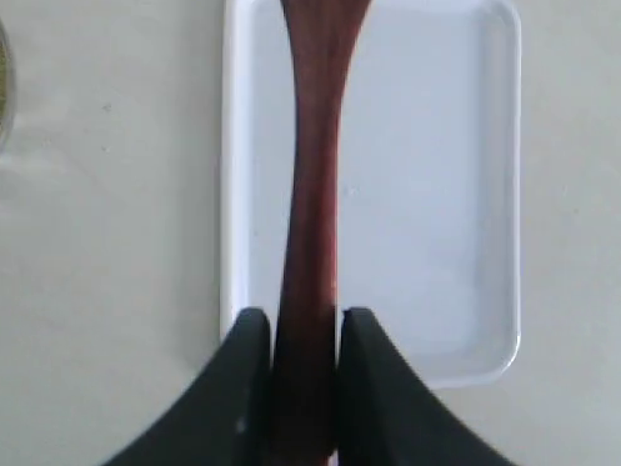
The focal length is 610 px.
1. How far back from the lens is the spot at pixel (365, 114)?
1. 378 mm
2. 1828 mm
3. 1081 mm
4. 639 mm
1.
2. Which object, the spot at pixel (271, 100) or the spot at pixel (599, 193), has more distance to the camera?
1. the spot at pixel (271, 100)
2. the spot at pixel (599, 193)
2.
3. More than 200 mm between the camera and the spot at pixel (620, 121)?
1. No
2. Yes
2.
4. The spot at pixel (546, 447) is less than 200 mm from camera, true?
1. Yes
2. No
2.
